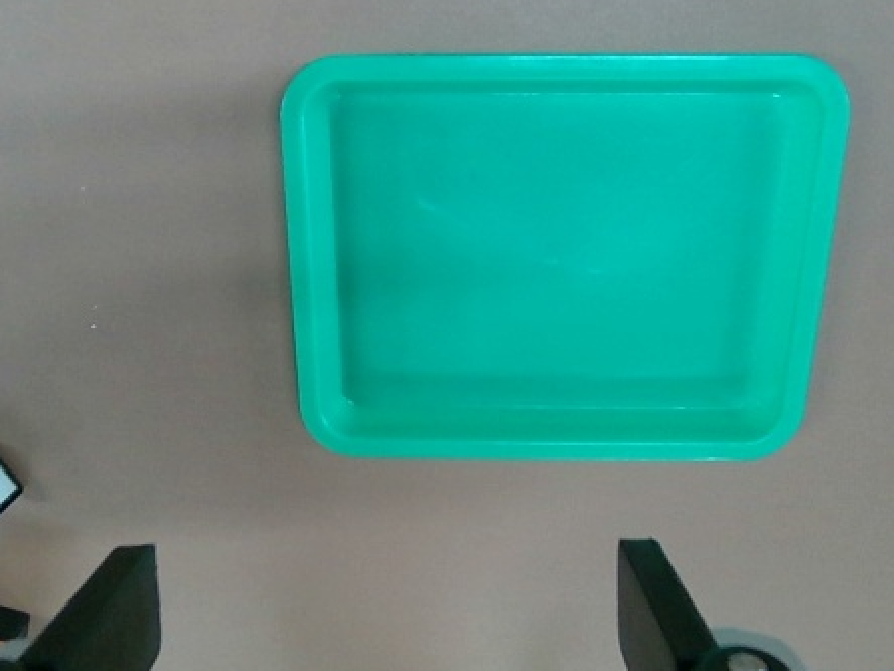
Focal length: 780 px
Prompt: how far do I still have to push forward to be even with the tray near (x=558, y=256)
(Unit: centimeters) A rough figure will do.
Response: 34 cm.

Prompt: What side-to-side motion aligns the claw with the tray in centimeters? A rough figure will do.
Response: Right by 9 cm.

